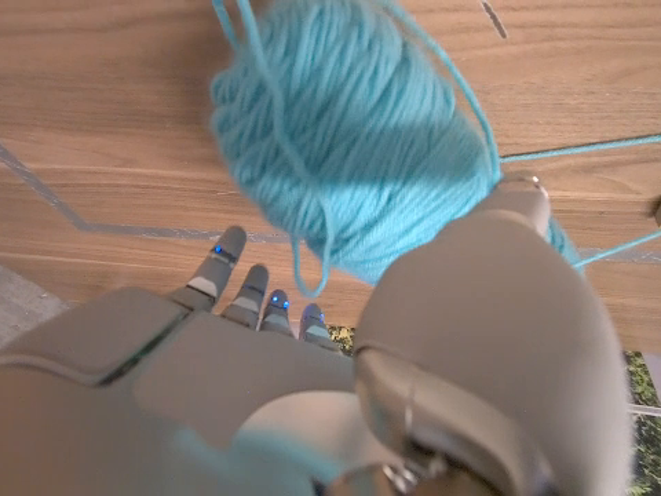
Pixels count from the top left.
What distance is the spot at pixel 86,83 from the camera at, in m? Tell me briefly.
It's about 0.206 metres away.
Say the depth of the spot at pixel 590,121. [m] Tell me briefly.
The spot at pixel 590,121 sits about 0.201 metres away.
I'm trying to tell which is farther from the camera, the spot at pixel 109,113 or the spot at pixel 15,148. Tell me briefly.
It would be the spot at pixel 15,148.
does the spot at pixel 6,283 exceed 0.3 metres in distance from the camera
yes
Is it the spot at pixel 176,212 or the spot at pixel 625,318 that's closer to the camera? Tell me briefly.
The spot at pixel 176,212, by the look of it.
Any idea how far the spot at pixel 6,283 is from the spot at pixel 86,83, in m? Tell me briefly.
~0.457 metres
